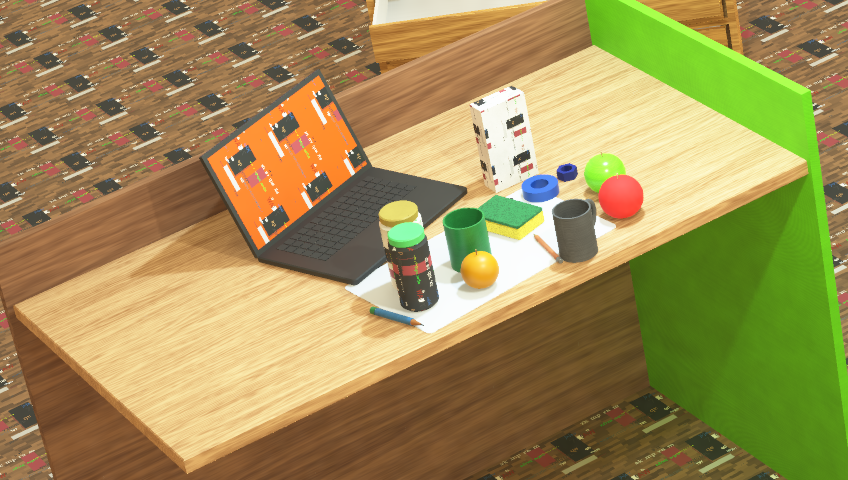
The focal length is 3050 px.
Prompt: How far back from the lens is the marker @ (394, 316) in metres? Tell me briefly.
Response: 5.03 m from the camera.

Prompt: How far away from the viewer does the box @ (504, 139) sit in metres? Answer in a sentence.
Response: Its depth is about 5.32 m.

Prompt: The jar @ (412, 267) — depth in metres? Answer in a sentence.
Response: It's 5.00 m away.

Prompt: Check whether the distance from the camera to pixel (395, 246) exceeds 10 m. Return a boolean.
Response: false

